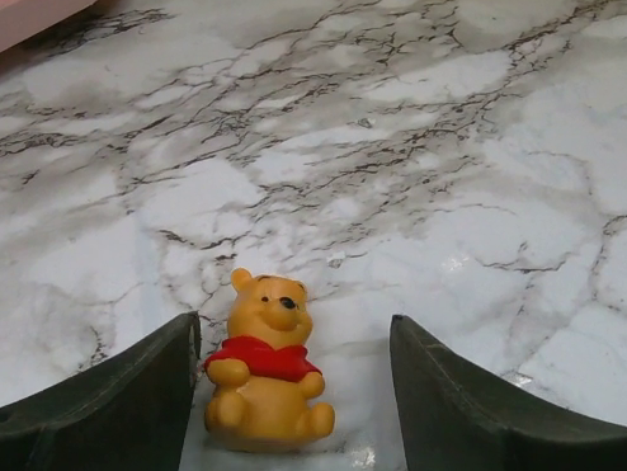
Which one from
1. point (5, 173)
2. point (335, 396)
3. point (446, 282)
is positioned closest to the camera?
point (335, 396)

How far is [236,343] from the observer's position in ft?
0.417

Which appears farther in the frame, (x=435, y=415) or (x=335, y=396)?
(x=335, y=396)

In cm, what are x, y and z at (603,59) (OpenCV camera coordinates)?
(13.8, -8.4, 23.9)

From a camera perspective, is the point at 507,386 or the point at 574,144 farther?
the point at 574,144

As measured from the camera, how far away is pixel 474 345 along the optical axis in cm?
15.2

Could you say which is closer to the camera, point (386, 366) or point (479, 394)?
point (479, 394)

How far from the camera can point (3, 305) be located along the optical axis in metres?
0.157

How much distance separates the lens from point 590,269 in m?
0.169

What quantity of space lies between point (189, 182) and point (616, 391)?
0.159m

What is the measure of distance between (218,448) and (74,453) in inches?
2.60

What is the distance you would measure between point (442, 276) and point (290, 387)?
70 millimetres

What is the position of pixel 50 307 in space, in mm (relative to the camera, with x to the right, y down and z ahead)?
(-84, 23, 157)

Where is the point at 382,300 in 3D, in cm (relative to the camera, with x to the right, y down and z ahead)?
(2.3, 2.1, 16.1)

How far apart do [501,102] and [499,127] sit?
0.65 inches

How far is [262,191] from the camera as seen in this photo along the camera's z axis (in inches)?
7.36

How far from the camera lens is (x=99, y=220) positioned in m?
0.178

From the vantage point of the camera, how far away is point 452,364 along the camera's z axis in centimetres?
10.1

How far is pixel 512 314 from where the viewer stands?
159 mm

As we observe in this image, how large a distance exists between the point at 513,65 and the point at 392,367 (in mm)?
162

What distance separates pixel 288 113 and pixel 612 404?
0.516 feet

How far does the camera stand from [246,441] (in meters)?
0.120

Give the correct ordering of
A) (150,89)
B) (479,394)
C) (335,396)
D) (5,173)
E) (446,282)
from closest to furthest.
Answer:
1. (479,394)
2. (335,396)
3. (446,282)
4. (5,173)
5. (150,89)
